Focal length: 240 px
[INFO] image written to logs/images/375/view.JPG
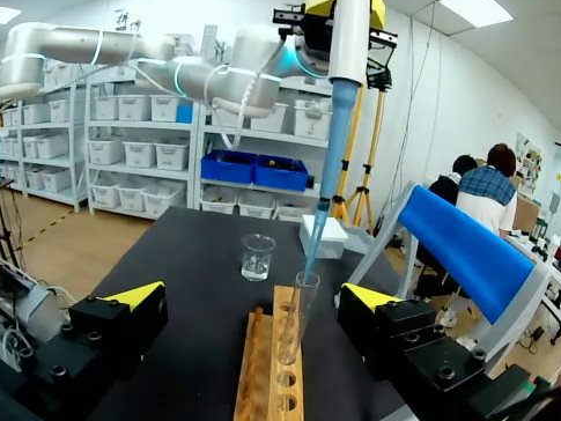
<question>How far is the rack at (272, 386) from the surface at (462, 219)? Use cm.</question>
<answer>29.0 centimetres</answer>
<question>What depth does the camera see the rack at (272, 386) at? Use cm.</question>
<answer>20.6 centimetres</answer>
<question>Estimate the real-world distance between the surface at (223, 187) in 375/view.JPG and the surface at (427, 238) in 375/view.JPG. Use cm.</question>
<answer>200.6 centimetres</answer>
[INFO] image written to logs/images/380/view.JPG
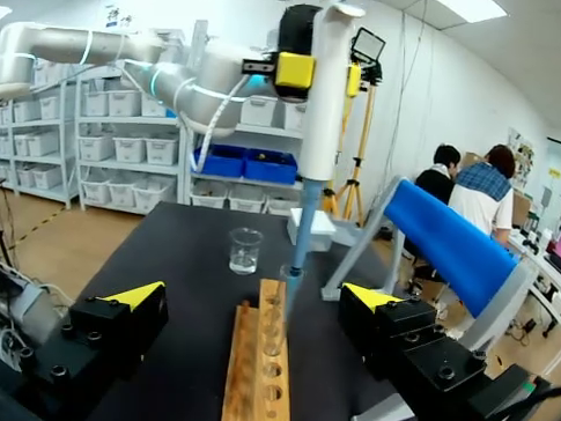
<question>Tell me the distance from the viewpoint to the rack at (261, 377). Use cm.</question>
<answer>21.8 centimetres</answer>
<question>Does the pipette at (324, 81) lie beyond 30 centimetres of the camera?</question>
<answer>no</answer>
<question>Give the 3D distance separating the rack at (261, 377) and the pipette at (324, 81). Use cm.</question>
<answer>27.7 centimetres</answer>
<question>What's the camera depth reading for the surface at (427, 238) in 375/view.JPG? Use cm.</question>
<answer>29.8 centimetres</answer>
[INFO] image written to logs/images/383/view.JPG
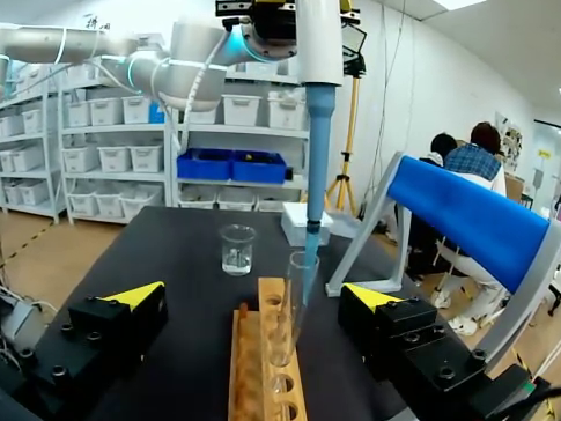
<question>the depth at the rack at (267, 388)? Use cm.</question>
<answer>17.6 centimetres</answer>
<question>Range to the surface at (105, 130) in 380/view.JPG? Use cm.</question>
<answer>202.2 centimetres</answer>
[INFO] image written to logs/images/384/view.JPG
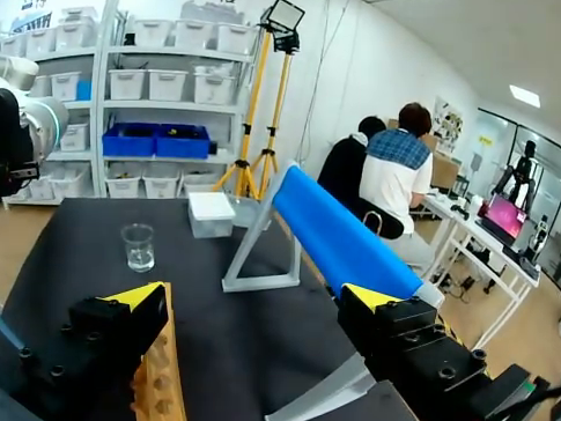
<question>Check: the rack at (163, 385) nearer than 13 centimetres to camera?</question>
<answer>no</answer>
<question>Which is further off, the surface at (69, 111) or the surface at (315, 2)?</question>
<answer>the surface at (315, 2)</answer>
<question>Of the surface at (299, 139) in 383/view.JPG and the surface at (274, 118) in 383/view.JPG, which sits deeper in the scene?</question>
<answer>the surface at (299, 139) in 383/view.JPG</answer>
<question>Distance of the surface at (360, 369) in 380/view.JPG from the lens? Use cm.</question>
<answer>31.8 centimetres</answer>
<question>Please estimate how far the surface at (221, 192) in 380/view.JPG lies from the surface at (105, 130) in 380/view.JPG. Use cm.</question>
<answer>151.6 centimetres</answer>
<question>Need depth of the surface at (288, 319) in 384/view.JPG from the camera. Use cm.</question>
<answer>43.1 centimetres</answer>
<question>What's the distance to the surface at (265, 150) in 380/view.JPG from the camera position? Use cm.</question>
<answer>234.4 centimetres</answer>
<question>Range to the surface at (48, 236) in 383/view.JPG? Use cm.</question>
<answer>150.9 centimetres</answer>
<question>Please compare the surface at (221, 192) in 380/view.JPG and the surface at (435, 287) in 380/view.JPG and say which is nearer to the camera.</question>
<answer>the surface at (435, 287) in 380/view.JPG</answer>
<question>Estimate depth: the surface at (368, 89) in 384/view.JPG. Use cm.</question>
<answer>265.8 centimetres</answer>
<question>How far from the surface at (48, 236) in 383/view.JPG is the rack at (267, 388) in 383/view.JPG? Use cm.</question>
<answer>254.5 centimetres</answer>
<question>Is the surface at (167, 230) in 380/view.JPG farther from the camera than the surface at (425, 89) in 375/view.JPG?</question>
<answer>no</answer>
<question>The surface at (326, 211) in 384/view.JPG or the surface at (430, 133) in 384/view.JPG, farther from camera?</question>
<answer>the surface at (430, 133) in 384/view.JPG</answer>
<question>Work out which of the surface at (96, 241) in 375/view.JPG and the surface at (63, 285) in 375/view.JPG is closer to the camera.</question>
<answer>the surface at (63, 285) in 375/view.JPG</answer>
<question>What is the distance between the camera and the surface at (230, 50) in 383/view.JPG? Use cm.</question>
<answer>33.0 centimetres</answer>
